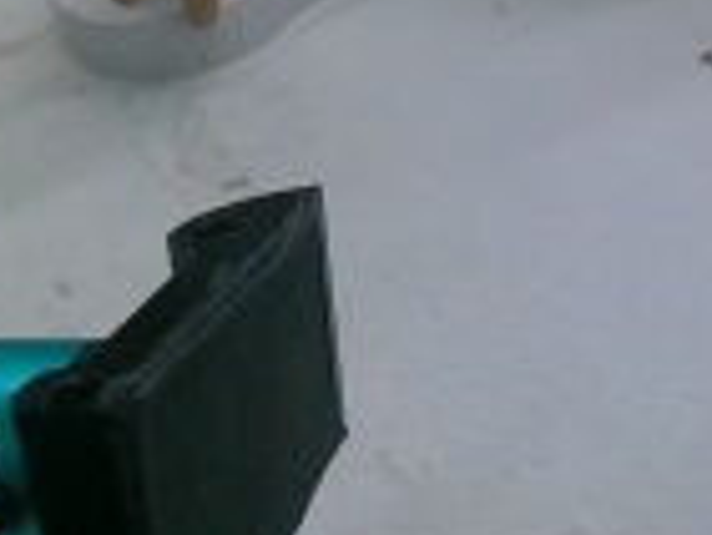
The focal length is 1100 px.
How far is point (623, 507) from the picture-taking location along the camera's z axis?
0.18 metres

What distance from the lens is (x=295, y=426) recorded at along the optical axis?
10.0cm

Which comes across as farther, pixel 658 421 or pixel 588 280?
pixel 588 280

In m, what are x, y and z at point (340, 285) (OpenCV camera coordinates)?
(-0.002, 0.003, 0.225)

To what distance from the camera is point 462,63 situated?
10.67 inches

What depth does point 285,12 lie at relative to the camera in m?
0.29

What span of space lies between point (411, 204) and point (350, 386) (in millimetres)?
49

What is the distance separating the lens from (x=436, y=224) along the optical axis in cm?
23.3

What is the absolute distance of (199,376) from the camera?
3.26 inches

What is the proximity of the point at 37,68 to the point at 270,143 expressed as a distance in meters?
0.07

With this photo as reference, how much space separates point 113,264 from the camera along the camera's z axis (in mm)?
240

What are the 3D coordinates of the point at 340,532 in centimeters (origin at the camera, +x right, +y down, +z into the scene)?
(-0.2, 4.4, 18.7)

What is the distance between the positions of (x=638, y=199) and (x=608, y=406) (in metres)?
0.06

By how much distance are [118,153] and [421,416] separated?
0.11 metres

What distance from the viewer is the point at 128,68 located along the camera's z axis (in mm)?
284

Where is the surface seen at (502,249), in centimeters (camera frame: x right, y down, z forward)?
(3.0, -0.4, 22.5)

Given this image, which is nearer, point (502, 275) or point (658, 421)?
point (658, 421)

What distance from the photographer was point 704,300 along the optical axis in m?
0.21

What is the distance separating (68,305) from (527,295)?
0.295ft

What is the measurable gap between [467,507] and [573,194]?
0.08m
